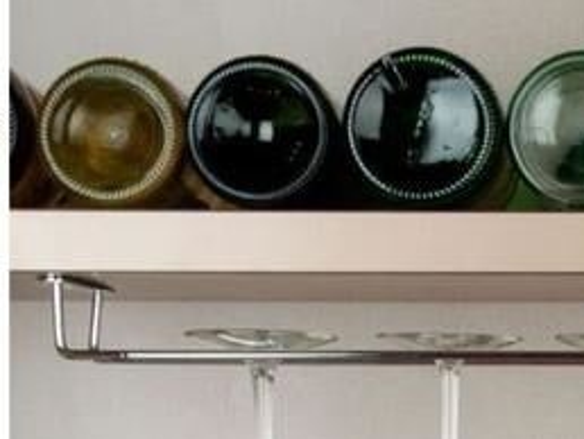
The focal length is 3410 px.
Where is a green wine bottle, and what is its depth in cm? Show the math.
Position in the image: (116, 136)
Edge pixels: (59, 75), (182, 204)
Size in pixels = sqrt((182 - 59)**2 + (204 - 75)**2) = 178 px
Real size ~ 8.4 cm
Distance from the camera = focal length * real size / size in pixels = 3410 * 8.4 / 178 = 160.9 cm
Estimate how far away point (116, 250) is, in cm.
157.2
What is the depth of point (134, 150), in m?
1.611
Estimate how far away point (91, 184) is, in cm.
160.2
